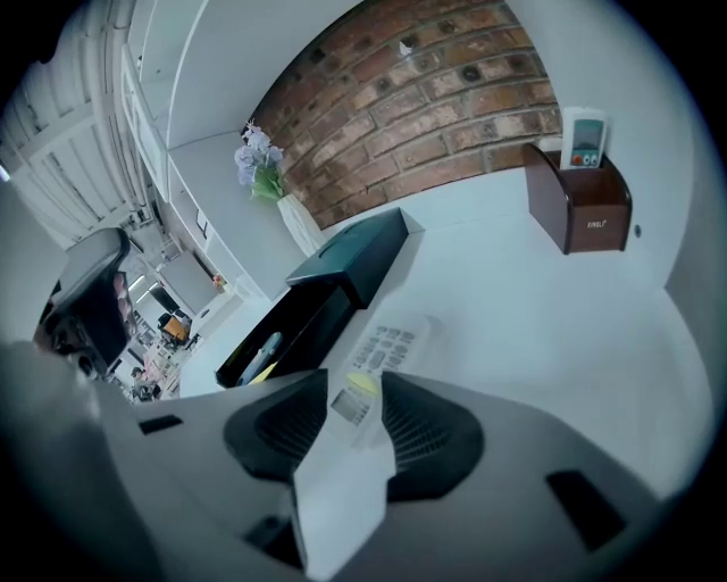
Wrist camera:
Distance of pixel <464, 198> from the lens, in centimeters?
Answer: 27.2 centimeters
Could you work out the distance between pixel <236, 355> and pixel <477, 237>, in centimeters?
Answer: 42.8 centimeters
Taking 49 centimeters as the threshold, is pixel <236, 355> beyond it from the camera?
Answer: no
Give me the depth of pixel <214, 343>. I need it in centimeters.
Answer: 44.5 centimeters
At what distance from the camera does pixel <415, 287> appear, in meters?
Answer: 0.224 meters
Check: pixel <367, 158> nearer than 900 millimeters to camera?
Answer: yes
